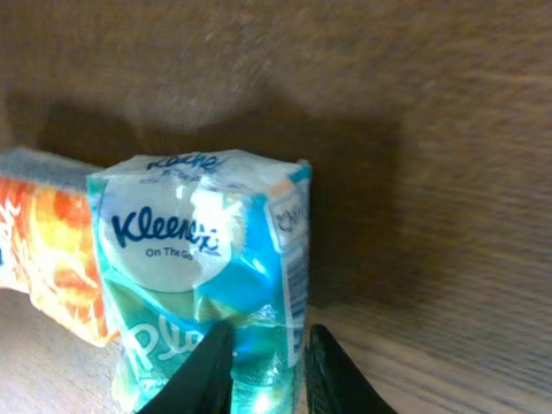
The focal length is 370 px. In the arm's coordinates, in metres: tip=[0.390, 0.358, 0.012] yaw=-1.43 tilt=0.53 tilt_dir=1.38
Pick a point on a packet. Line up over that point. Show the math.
Packet: at (200, 228)
Spot straight below the gripper: (267, 342)
Gap right in the image: about -0.010 m
Gap up in the image: about 0.033 m
Image right, in the arm's axes = (cos(yaw), sin(yaw)) = (cos(-1.43), sin(-1.43)) = (0.140, -0.990)
Image up, in the arm's axes = (-sin(yaw), cos(yaw)) = (0.990, 0.140)
Move = gap right * image right + gap up * image up = -0.010 * (0.140, -0.990) + 0.033 * (0.990, 0.140) = (0.031, 0.015) m
New position = tip + move = (0.390, 0.358) + (0.031, 0.015) = (0.421, 0.373) m
Length of the move = sqrt(0.031^2 + 0.015^2) = 0.034 m
Already lined up (within 0.02 m)? 0.034 >= 0.02, so no
